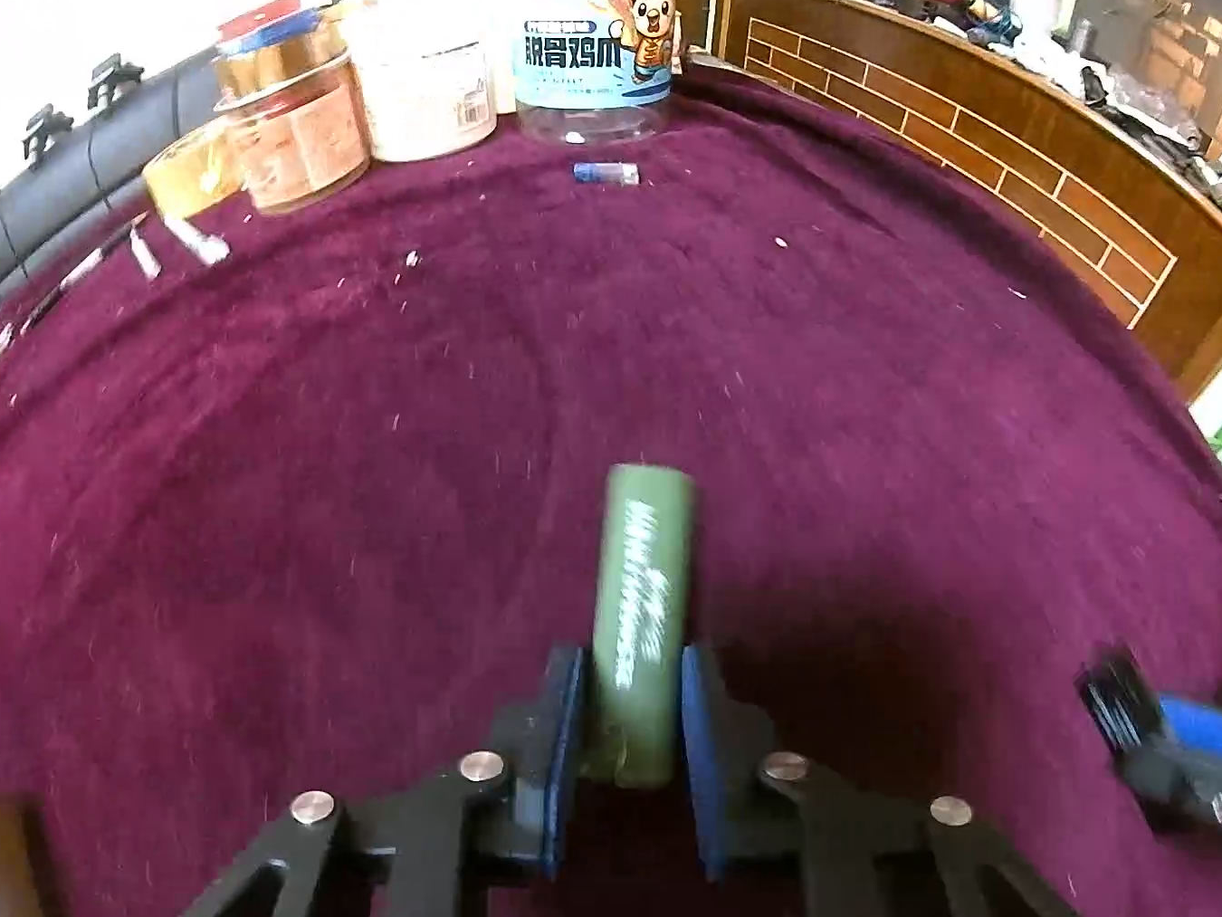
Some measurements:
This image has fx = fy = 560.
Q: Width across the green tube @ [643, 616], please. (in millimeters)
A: about 21 mm
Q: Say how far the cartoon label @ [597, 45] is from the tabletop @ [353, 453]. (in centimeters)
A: about 25.1 cm
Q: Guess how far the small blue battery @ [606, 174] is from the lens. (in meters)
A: about 0.243 m
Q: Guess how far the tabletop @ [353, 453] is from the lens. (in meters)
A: about 0.156 m
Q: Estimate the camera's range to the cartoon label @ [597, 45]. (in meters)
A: about 0.217 m
